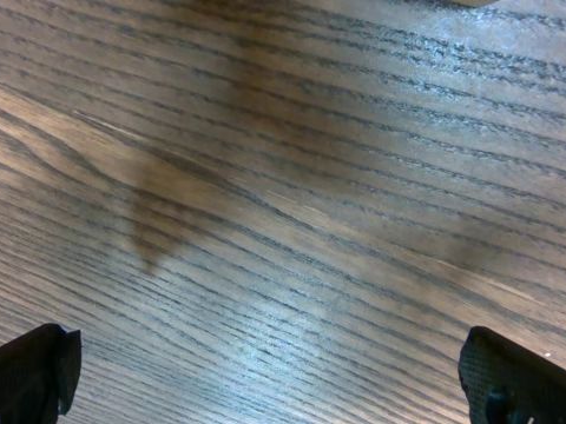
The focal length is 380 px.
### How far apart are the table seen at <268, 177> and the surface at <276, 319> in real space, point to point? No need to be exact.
47 mm

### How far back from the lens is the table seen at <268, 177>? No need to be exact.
106 mm

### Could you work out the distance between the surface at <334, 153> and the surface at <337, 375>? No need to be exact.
74 mm

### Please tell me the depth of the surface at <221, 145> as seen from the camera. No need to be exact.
104 mm

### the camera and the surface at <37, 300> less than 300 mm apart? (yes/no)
yes

